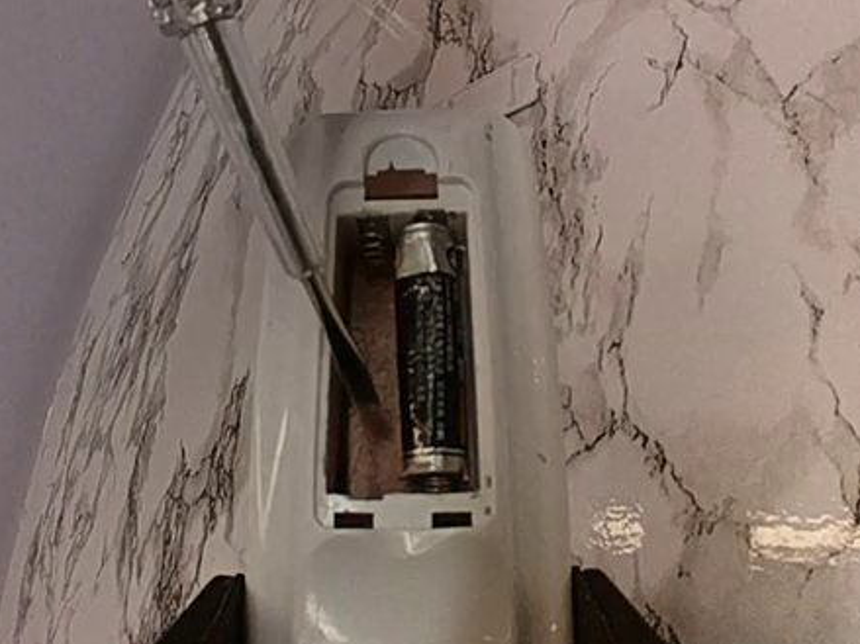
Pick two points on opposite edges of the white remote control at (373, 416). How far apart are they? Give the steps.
Actual size ~ 4.7 cm
Endpoints: (251, 418), (558, 414)
Apparent size = sqrt((558 - 251)**2 + (418 - 414)**2) = 307 px
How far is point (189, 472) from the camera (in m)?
0.277
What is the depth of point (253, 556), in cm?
8.8
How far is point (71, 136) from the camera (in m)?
0.572
